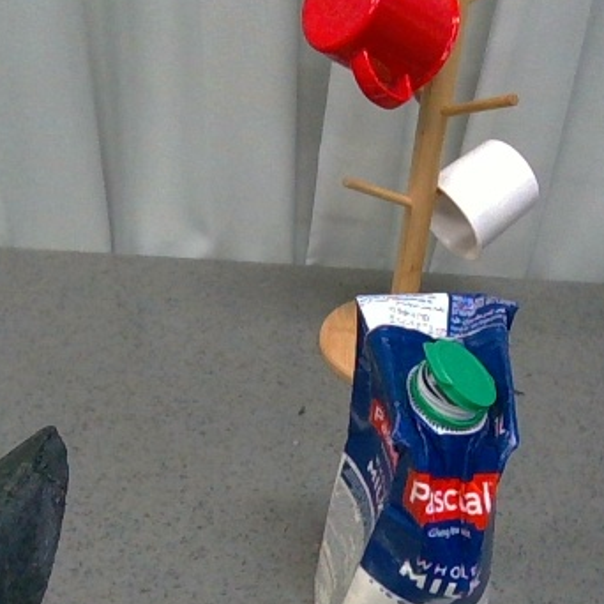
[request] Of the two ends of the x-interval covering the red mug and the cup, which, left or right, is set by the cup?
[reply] right
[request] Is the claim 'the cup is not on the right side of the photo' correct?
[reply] no
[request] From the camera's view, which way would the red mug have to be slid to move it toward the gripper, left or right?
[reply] left
